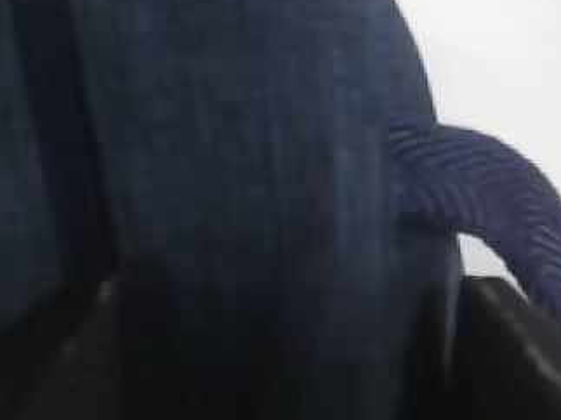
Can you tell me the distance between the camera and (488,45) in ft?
0.95

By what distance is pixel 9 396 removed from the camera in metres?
0.10

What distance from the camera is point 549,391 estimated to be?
0.325ft

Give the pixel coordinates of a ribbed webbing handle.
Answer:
[539, 229]

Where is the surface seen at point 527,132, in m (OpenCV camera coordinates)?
(0.080, -0.025, 0.278)

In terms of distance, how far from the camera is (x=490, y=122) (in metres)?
0.28

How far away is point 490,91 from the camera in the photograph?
283 millimetres

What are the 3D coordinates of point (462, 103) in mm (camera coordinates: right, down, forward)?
(61, -36, 283)

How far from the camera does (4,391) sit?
0.10 metres

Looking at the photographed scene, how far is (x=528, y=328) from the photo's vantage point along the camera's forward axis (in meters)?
0.11

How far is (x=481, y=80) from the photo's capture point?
0.28 m
